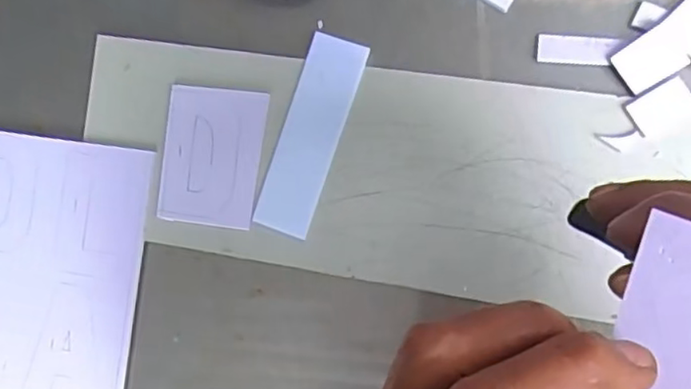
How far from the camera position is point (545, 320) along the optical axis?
16.8cm

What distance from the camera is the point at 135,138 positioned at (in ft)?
1.44

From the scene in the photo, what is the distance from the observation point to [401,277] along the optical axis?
0.41m

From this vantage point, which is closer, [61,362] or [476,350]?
[476,350]

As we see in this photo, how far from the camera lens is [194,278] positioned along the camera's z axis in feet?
1.44

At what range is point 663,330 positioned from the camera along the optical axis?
17.4 centimetres

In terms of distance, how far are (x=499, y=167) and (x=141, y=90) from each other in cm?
24.8

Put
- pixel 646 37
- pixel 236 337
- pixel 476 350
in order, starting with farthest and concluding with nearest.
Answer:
pixel 236 337 → pixel 646 37 → pixel 476 350

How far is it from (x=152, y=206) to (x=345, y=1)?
0.19 metres

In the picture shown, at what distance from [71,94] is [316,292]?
228mm

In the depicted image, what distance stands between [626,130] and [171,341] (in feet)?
1.08

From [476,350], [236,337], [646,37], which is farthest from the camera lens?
[236,337]

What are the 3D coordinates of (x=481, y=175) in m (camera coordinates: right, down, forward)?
(0.086, -0.012, 0.402)

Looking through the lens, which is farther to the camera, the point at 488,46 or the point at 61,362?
the point at 61,362

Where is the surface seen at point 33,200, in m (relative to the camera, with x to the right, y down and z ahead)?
(-0.221, 0.004, 0.449)

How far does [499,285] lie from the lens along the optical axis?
1.308 feet

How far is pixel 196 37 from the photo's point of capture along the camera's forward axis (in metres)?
0.43

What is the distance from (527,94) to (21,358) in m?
0.39

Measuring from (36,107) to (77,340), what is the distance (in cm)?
17.1

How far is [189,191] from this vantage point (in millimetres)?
433

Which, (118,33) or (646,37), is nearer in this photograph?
(646,37)

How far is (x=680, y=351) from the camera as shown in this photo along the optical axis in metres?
0.17

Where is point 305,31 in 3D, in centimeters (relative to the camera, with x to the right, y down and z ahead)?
(-2.6, -10.8, 42.0)
